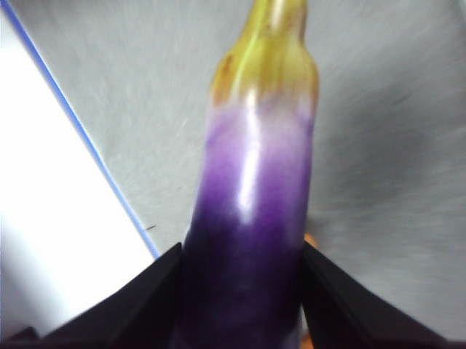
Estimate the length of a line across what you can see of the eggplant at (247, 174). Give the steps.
True size ≈ 3.2 cm
Opposite edges: (203, 169), (309, 183)
Apparent size = sqrt((309 - 203)^2 + (183 - 169)^2) = 107 px
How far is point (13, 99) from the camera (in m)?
0.276
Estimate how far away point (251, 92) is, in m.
0.092
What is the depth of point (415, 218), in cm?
29.8
